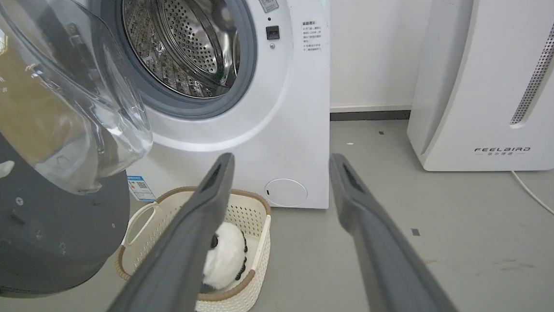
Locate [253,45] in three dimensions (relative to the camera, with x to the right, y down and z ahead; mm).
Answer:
(-43, -202, 422)

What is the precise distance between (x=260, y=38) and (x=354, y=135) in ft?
2.155

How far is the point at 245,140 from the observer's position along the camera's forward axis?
54.4 centimetres

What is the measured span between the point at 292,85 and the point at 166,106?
30.7 cm

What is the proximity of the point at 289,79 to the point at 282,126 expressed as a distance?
101 mm

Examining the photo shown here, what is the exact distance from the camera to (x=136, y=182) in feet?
2.321

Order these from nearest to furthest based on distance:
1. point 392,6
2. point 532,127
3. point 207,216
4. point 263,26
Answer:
point 207,216 → point 263,26 → point 532,127 → point 392,6

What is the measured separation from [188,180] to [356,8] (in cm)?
76.8

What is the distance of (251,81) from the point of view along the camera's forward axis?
47.4 centimetres

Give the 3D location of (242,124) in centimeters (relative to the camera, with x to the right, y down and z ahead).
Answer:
(-7.8, -7.2, 53.5)

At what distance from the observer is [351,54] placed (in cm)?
86.8

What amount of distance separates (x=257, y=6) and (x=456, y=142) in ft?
2.072

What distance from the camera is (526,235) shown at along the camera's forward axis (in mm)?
551

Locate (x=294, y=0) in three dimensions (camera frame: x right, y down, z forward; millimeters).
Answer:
(28, -240, 354)

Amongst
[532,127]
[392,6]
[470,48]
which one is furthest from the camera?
[392,6]

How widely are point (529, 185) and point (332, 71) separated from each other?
0.711 meters

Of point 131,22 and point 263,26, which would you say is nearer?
point 263,26

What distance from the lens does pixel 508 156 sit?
2.143 feet

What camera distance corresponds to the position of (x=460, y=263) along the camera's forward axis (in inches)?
20.81

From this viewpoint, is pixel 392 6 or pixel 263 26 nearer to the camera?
pixel 263 26

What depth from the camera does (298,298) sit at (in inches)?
20.43

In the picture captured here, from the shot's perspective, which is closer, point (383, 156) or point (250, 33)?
point (250, 33)

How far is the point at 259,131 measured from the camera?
52.1cm
